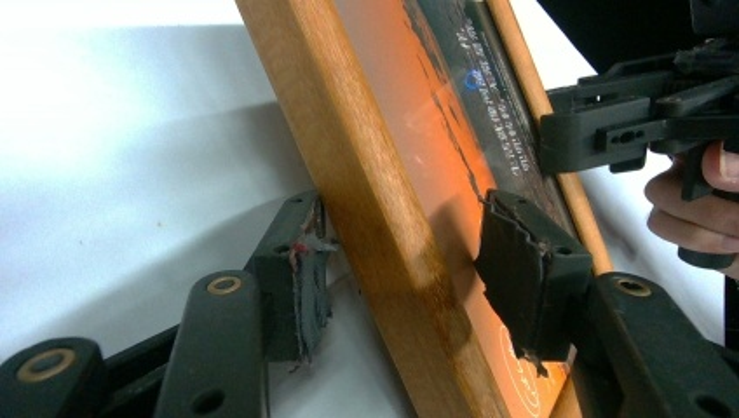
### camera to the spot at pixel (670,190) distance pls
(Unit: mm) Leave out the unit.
192

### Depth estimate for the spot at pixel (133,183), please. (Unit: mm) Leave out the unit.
99

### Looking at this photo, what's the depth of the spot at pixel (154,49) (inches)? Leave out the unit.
4.8

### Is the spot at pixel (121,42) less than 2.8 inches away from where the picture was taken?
no

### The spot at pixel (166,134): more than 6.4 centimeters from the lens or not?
yes

